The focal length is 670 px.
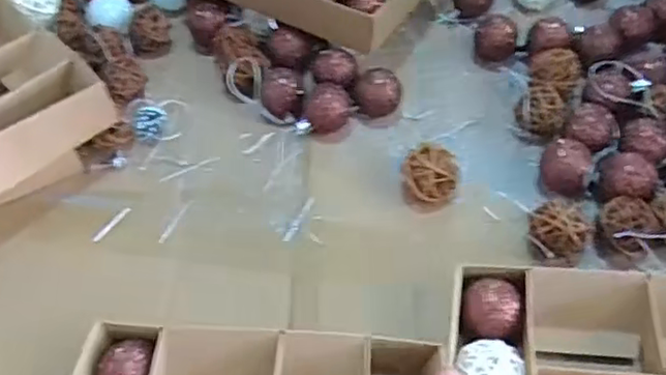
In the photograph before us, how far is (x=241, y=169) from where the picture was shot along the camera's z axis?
511 millimetres

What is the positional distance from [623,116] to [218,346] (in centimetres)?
33.4

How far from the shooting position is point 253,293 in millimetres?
449

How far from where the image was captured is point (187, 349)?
39.4cm

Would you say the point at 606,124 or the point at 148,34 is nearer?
the point at 606,124

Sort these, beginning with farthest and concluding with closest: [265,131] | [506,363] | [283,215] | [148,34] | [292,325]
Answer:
1. [148,34]
2. [265,131]
3. [283,215]
4. [292,325]
5. [506,363]

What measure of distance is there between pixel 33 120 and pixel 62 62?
0.173 feet

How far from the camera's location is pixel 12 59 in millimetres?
489

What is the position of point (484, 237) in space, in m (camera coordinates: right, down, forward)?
(0.105, 0.035, 0.461)

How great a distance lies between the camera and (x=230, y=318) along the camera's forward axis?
439 millimetres

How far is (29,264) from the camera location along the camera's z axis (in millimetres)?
476

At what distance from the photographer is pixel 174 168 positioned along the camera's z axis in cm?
52.0

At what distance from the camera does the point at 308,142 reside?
521 millimetres

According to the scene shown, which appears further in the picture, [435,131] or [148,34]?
[148,34]

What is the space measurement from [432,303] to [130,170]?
9.98 inches

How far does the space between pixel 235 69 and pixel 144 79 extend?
77 mm

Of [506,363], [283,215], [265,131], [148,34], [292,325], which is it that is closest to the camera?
[506,363]

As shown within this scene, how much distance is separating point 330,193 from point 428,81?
14.2cm

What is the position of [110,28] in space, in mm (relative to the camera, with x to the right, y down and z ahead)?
(-191, -136, 573)

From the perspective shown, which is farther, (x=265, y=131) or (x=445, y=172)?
(x=265, y=131)

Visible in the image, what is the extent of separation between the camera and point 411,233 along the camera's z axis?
47.1cm

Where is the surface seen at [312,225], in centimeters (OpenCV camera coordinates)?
(-1.4, 2.7, 47.8)

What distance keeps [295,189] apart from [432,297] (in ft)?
0.430
